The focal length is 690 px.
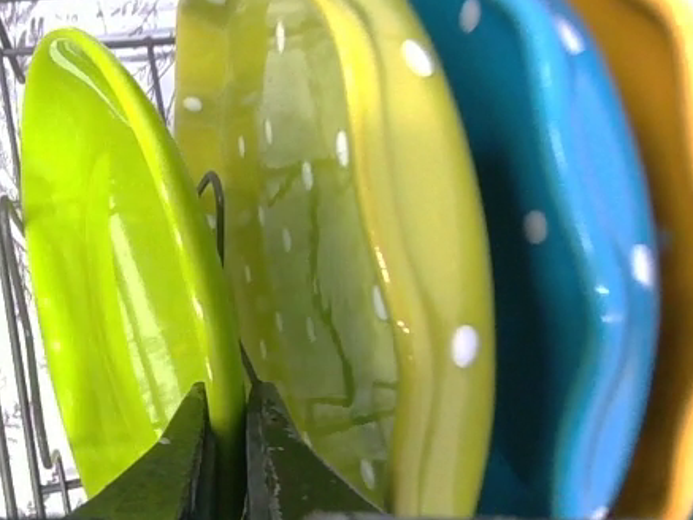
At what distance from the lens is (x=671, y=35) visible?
0.134 m

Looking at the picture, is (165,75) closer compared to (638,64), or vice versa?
(638,64)

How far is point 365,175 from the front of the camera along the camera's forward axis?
0.103m

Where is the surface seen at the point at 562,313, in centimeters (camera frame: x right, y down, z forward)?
(3.6, 0.9, 12.3)

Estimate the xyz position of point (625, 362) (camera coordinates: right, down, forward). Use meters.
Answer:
(0.045, 0.017, 0.119)

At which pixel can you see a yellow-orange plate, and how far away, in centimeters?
(690, 194), 13.3 centimeters

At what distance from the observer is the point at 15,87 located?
28.0cm

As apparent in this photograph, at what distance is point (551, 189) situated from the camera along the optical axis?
0.120 metres

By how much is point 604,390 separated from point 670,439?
31mm

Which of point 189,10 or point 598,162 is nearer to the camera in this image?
point 598,162

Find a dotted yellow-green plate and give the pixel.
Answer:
[317, 210]

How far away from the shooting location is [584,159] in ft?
0.384

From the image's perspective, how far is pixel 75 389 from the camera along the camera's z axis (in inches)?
7.78

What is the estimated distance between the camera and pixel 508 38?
0.422 feet

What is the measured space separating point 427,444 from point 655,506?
0.063 metres

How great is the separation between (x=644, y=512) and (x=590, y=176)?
0.074 meters

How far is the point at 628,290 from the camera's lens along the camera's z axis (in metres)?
0.118

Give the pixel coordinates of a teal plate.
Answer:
(546, 194)

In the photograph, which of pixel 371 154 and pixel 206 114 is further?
pixel 206 114

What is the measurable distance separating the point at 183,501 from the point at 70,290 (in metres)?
0.135
